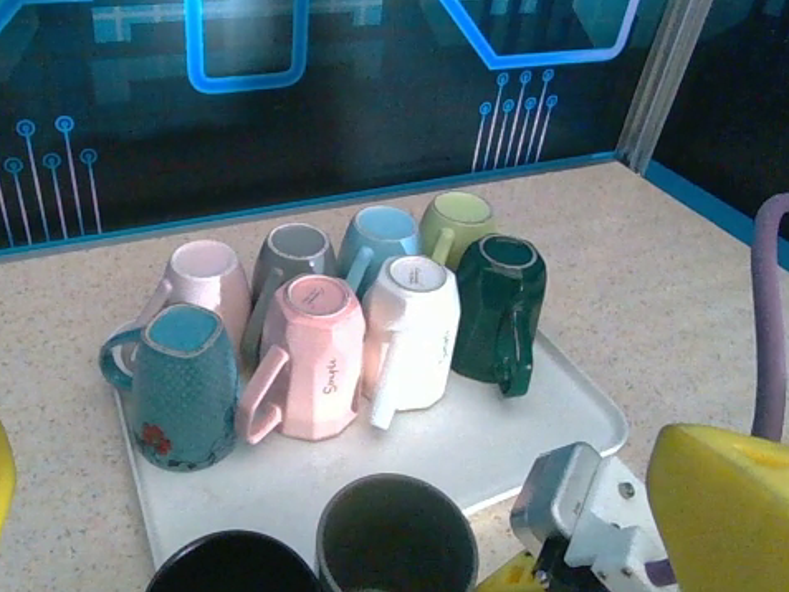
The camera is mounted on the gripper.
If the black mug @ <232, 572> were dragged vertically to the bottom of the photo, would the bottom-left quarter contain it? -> yes
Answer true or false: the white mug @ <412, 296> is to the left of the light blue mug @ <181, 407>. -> false
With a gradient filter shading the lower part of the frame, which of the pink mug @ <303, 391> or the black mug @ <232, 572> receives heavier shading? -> the black mug
